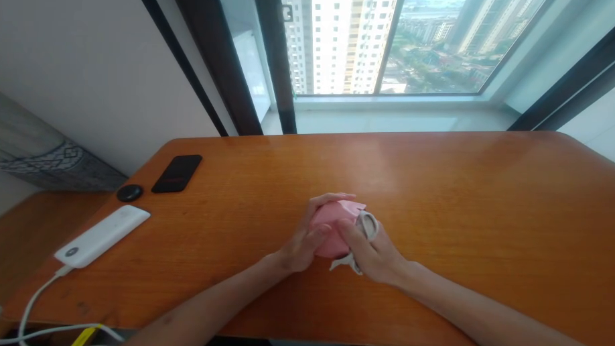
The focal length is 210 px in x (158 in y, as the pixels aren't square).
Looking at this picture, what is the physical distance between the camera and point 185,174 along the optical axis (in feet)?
1.823

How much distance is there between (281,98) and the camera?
67.8cm

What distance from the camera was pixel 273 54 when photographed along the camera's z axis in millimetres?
572

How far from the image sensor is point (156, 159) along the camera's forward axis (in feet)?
2.045

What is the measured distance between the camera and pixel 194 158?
60.1 centimetres

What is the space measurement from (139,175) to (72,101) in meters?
0.926

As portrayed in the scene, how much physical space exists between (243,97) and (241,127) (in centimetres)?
13.8

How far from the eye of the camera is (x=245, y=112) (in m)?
0.720

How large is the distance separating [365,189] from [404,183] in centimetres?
9.2

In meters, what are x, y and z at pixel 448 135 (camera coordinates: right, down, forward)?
(0.438, -0.154, 0.637)

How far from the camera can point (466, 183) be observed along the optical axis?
45.9 centimetres

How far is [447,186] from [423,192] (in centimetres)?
6.1

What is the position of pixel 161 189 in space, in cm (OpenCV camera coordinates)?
(-36.5, 5.5, 52.4)

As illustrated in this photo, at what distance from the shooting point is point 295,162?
1.808 feet

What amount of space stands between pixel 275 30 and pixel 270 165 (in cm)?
46.2

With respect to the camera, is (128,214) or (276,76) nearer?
(128,214)

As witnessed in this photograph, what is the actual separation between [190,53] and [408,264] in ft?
2.316

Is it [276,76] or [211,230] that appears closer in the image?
[211,230]

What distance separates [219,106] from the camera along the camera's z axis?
25.34 inches

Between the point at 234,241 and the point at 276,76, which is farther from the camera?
the point at 276,76

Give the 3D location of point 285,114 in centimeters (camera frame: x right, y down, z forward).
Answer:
(-7.8, -27.5, 73.5)
